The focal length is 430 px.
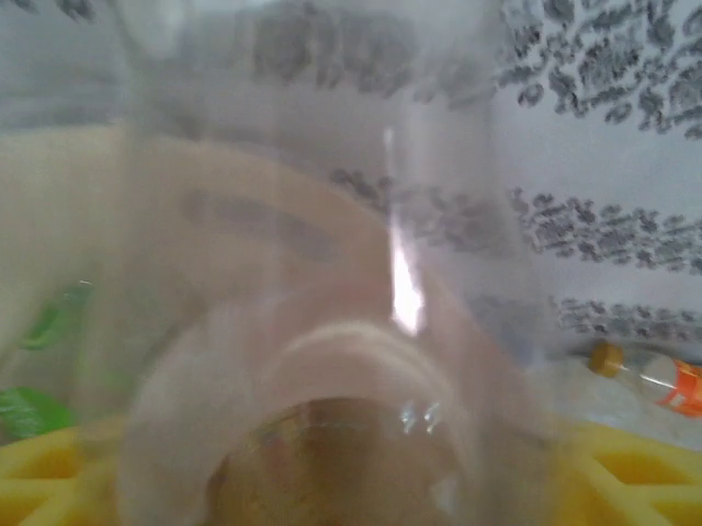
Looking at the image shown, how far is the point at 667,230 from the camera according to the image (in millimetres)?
353

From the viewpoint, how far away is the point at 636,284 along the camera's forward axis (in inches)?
16.66

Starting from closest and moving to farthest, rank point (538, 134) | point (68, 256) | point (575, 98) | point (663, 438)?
point (68, 256), point (575, 98), point (538, 134), point (663, 438)

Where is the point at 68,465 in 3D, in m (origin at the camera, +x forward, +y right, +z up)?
(0.072, -0.047, -0.034)

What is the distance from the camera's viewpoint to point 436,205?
0.320 metres

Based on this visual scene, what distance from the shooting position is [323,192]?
18.5 centimetres

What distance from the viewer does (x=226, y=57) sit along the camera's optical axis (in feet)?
0.728

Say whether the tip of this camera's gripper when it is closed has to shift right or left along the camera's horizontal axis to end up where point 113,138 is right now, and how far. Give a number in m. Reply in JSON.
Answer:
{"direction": "left", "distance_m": 0.096}

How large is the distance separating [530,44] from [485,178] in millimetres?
95

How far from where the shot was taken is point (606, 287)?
1.403 ft

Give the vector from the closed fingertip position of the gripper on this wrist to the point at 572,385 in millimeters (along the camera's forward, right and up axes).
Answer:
(416, 271, -107)

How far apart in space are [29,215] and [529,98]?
26.2 cm

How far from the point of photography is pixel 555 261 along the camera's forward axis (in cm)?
38.6

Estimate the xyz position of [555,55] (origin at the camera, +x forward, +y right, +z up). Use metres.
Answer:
(0.225, 0.112, 0.112)

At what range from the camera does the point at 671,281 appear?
0.421m

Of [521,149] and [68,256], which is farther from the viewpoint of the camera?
[521,149]

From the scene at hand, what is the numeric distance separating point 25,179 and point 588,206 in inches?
13.84

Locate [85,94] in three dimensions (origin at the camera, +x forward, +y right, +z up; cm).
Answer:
(23.6, -14.3, 9.5)

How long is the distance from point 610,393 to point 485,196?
360 mm

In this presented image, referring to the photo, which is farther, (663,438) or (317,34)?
(663,438)

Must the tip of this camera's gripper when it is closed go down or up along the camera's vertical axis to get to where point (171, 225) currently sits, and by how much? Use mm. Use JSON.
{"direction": "up", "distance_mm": 55}

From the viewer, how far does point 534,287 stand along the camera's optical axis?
424mm

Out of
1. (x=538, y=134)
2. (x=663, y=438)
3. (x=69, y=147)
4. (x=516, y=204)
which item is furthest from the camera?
(x=663, y=438)

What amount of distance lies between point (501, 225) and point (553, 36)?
152mm

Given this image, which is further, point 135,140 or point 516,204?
point 516,204

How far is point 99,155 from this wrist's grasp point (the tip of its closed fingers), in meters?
0.157

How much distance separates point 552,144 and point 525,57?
7.0 centimetres
